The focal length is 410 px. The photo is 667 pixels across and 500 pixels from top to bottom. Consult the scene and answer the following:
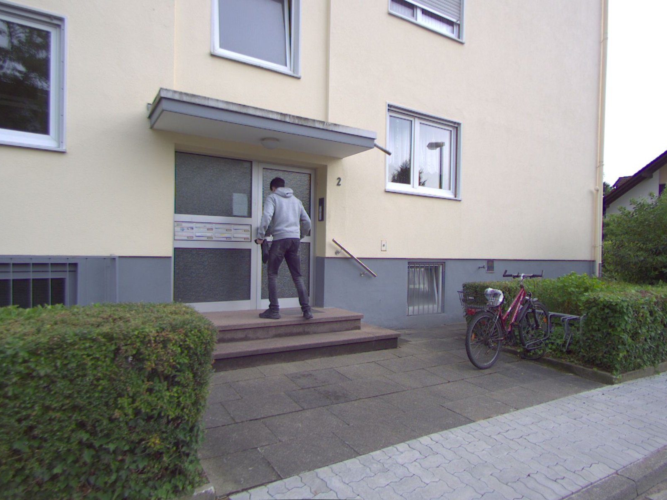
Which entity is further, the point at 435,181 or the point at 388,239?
the point at 435,181

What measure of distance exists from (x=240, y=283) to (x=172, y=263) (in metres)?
0.98

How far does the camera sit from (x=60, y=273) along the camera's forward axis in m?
4.32

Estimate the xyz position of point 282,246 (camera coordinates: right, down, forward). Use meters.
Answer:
(-0.62, -0.04, 4.94)

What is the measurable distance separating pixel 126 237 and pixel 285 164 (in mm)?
2457

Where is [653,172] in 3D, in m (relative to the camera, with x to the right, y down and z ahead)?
(26.72, -6.20, 35.67)

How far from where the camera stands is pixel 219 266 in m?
5.49

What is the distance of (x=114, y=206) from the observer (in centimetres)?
456

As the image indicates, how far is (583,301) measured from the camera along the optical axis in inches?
198

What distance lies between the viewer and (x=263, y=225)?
191 inches

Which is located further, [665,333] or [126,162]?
[665,333]

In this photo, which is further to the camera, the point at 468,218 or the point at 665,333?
the point at 468,218

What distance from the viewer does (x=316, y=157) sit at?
6.02 m

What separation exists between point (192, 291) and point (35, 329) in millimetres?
3779

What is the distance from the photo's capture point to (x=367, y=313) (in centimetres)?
659

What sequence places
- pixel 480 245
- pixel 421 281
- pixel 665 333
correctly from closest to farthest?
pixel 665 333, pixel 421 281, pixel 480 245

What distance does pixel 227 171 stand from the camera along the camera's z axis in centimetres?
559

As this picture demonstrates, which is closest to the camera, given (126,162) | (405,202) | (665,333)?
(126,162)

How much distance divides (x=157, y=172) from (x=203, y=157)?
45.0 inches

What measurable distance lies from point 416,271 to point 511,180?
306 cm

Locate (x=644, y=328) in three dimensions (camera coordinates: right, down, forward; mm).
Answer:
(3783, 919, 5171)

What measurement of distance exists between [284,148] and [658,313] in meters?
5.22

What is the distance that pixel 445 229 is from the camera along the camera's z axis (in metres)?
7.55
